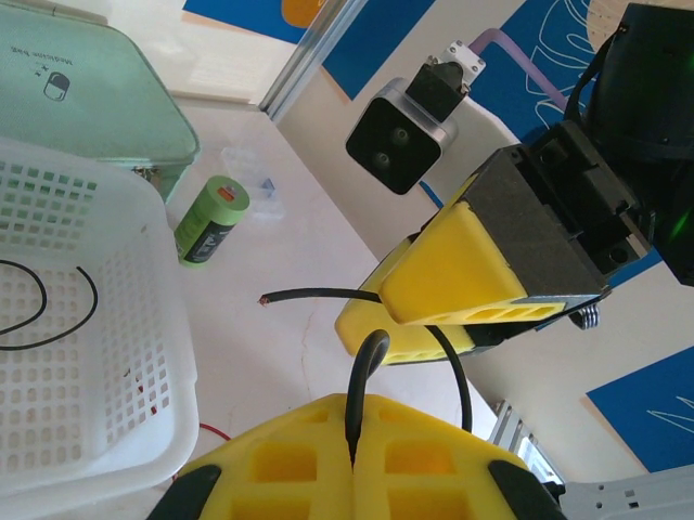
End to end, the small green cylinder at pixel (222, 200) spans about 11.1 cm.
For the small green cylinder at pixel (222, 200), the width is 4.7 cm.
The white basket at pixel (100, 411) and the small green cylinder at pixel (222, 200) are 21.7 cm apart.
